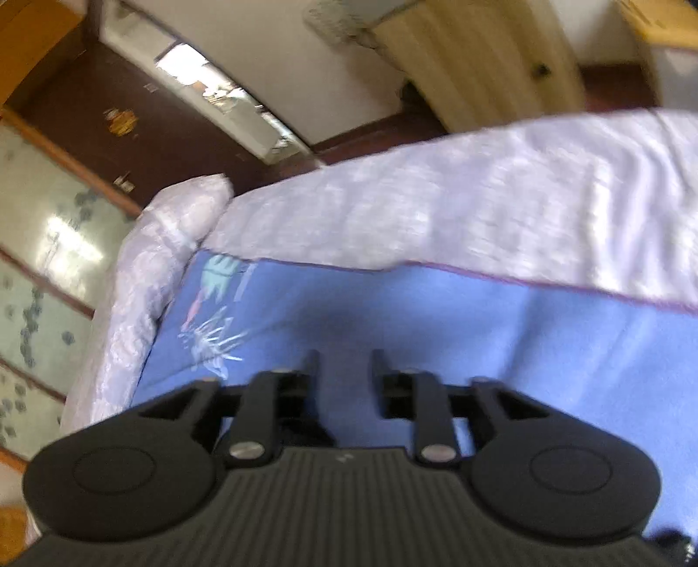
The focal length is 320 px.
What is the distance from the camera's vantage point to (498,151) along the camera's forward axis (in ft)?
0.75

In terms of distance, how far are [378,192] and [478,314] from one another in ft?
0.59

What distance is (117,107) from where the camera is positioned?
65.10 inches

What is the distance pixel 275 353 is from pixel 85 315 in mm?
2060

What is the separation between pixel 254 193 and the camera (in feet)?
2.03

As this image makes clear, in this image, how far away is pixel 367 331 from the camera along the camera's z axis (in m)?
0.24

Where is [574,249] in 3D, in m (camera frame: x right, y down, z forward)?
(0.134, -0.017, 0.155)

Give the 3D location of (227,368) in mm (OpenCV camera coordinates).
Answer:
(-144, 109, 370)

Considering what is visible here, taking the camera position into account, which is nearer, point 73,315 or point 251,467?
point 251,467

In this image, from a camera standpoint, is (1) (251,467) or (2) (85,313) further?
(2) (85,313)

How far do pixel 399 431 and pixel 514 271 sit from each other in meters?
0.12

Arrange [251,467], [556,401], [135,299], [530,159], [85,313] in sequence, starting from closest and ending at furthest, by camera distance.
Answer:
[251,467]
[556,401]
[530,159]
[135,299]
[85,313]

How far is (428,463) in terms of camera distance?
5.3 cm

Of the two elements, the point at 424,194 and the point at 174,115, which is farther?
the point at 174,115

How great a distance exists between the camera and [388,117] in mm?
1477

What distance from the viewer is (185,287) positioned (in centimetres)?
65.7

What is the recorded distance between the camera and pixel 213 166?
2183 mm

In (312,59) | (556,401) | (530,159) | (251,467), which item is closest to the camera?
(251,467)

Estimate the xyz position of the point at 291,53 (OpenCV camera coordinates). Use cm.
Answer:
(-25.6, -107.5, 125.9)

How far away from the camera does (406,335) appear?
216mm

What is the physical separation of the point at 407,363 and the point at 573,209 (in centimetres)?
14.8

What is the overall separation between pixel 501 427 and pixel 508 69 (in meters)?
0.86

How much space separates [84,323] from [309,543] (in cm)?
231.9
